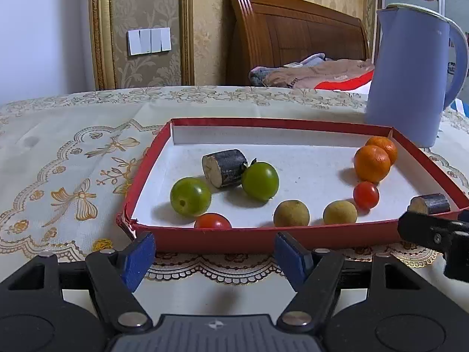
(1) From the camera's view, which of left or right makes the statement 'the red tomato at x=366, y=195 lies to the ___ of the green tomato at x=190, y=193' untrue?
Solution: Left.
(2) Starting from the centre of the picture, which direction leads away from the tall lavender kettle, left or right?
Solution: Left.
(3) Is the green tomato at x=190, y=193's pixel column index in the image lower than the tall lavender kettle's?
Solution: Yes.
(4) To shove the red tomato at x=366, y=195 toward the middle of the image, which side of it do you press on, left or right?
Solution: Right.
